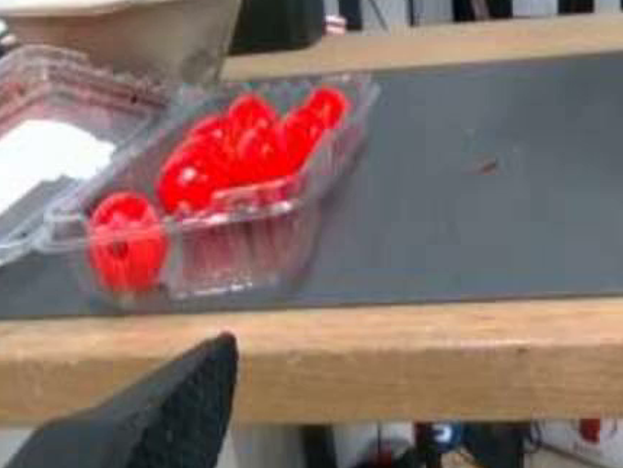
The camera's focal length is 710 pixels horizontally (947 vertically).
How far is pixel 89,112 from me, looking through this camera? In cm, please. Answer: About 44.3 centimetres
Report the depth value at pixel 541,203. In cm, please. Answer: About 30.4 centimetres
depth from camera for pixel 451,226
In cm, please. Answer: About 30.0 centimetres
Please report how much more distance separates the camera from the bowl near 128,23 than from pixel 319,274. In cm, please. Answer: About 27.3 centimetres
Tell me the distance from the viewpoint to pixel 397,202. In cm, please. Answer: About 33.8 centimetres
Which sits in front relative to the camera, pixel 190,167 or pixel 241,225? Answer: Pixel 241,225
